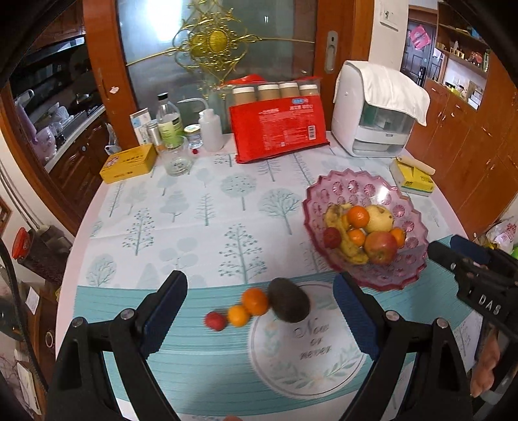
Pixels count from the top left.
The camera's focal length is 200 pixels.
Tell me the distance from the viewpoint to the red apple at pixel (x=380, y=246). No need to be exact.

Approximately 30 centimeters.

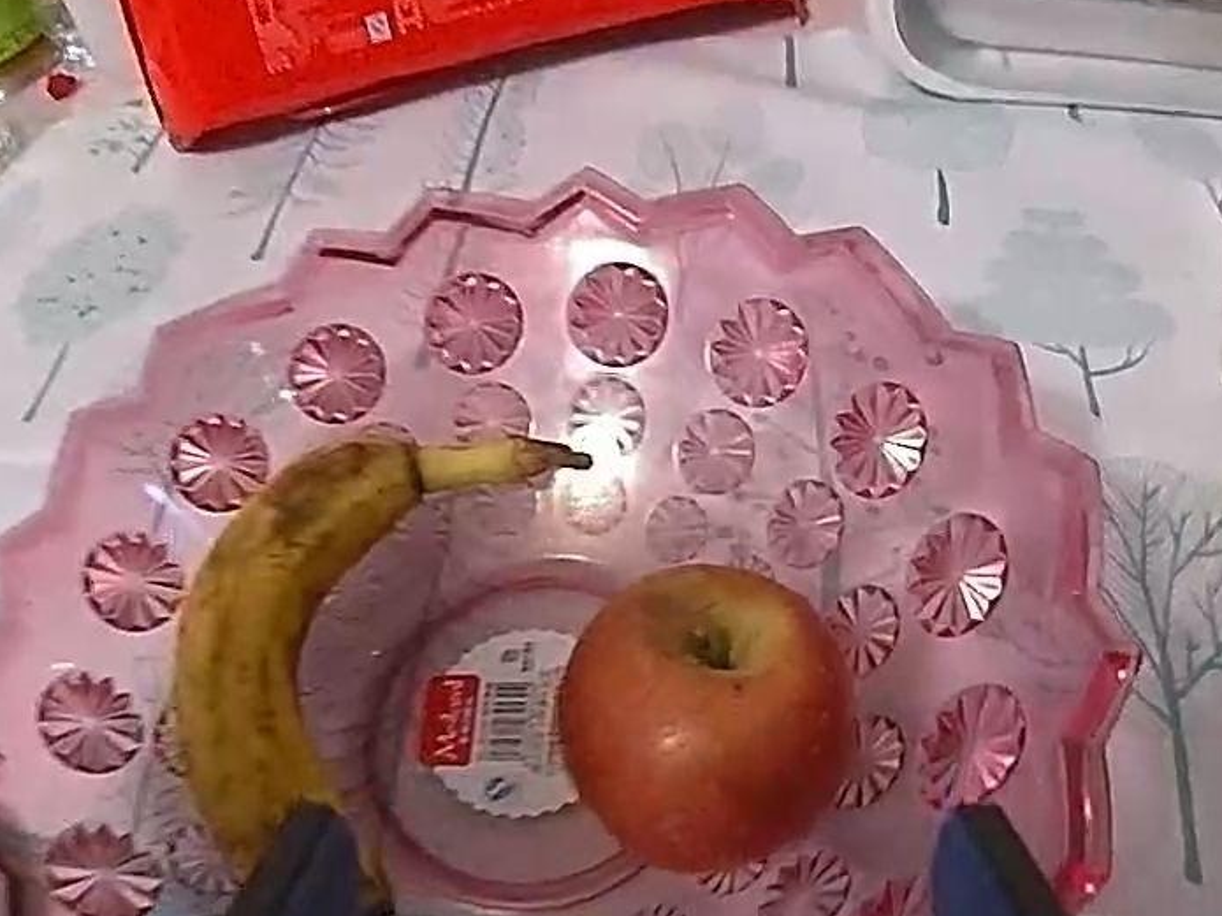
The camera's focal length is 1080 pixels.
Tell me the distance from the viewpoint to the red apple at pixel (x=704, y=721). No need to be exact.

Approximately 21 centimeters.

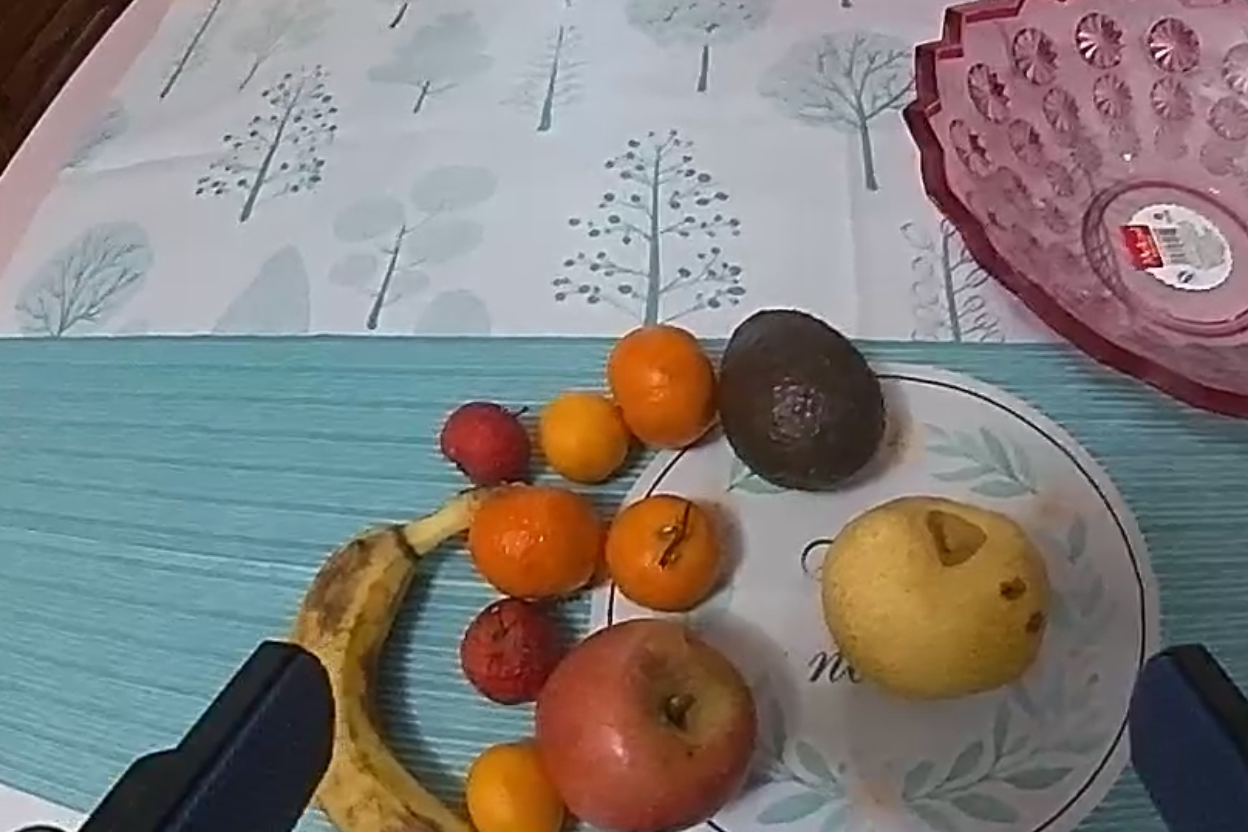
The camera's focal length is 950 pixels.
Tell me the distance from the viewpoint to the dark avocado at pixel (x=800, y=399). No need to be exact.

Approximately 32 centimeters.

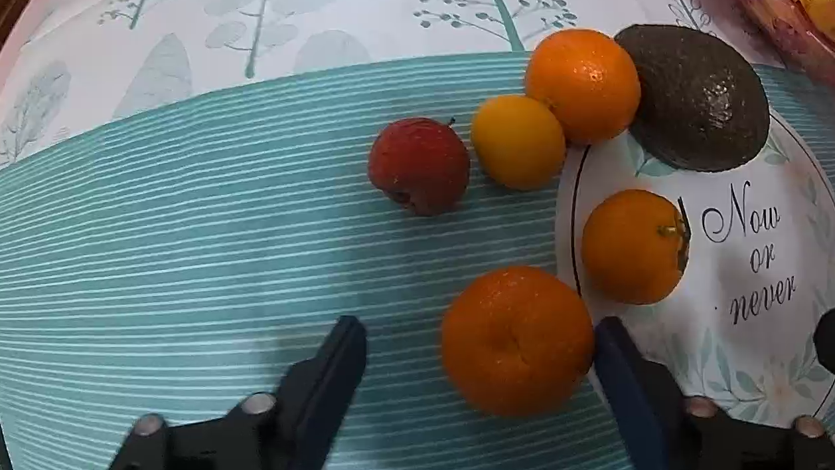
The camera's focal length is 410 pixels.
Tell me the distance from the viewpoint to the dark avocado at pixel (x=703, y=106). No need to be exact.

Approximately 13 centimeters.

